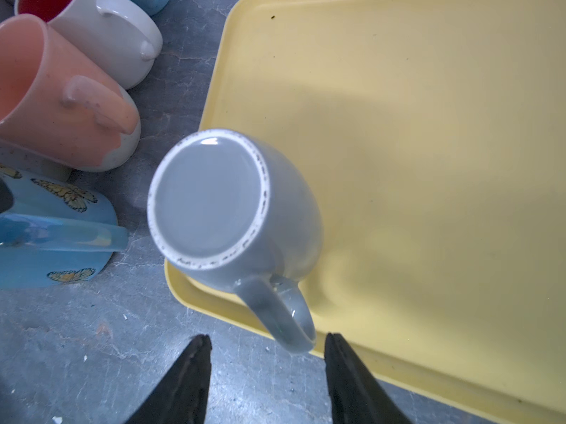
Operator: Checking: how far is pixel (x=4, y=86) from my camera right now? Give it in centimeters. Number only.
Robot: 18.0
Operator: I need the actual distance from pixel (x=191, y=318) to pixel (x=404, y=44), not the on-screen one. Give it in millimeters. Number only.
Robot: 264
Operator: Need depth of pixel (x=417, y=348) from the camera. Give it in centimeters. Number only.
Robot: 15.2
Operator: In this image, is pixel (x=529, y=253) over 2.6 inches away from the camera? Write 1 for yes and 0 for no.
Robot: 1
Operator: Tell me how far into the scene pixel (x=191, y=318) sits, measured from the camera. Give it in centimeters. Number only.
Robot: 19.0
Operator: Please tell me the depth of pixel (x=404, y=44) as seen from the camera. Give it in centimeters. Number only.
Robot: 18.9
